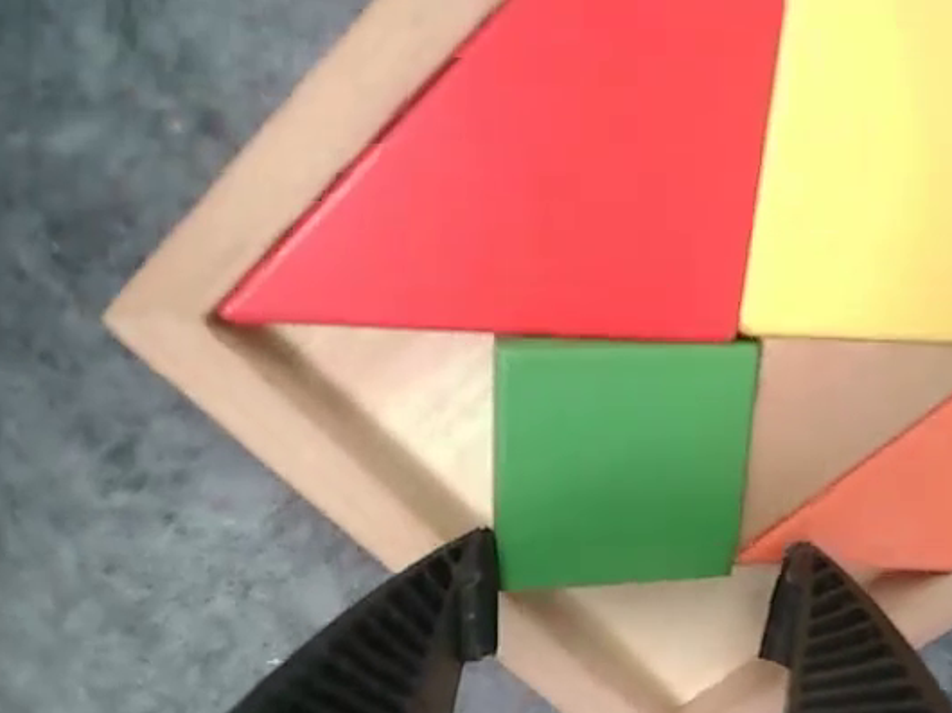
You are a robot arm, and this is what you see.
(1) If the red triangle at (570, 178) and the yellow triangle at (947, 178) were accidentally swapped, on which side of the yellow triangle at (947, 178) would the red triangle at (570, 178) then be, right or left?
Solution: right
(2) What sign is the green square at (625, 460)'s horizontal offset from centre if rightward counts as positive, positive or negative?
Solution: positive
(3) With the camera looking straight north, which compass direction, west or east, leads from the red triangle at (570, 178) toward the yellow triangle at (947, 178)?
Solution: east
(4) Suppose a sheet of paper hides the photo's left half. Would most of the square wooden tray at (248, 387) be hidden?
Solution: yes
